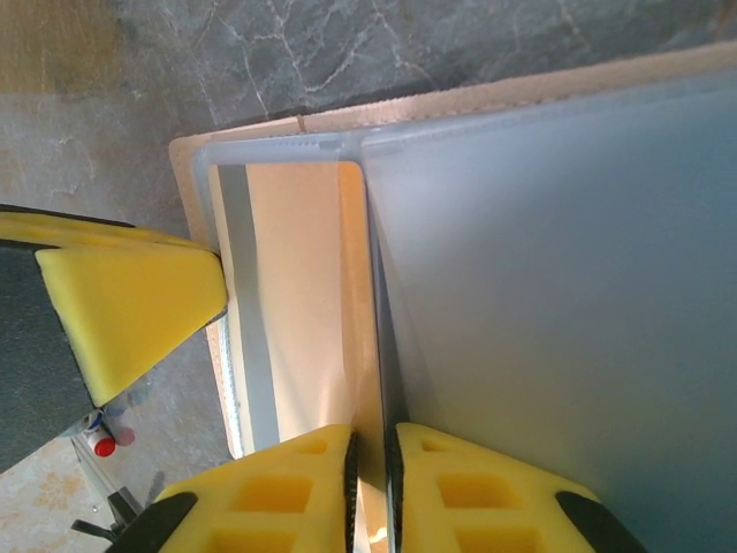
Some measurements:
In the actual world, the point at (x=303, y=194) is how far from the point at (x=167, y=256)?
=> 4.1 centimetres.
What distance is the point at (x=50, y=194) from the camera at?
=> 26.3 centimetres.
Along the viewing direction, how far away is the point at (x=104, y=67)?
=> 15.2 centimetres.
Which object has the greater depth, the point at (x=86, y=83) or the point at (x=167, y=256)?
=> The point at (x=86, y=83).
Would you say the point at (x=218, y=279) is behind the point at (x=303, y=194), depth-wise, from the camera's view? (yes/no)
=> Yes.
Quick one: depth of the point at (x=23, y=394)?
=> 9.2 centimetres.
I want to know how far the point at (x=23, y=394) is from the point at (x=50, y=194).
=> 22.0 centimetres.
